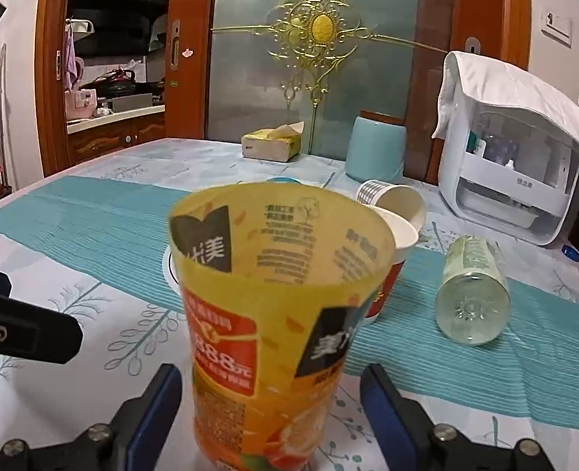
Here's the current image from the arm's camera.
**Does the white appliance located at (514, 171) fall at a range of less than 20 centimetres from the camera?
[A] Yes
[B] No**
B

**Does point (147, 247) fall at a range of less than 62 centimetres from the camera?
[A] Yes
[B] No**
A

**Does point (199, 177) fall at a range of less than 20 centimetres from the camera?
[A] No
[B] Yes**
A

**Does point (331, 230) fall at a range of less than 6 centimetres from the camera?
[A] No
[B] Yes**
A

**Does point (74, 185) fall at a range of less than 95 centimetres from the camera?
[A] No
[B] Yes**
B

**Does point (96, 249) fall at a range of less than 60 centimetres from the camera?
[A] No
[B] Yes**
B

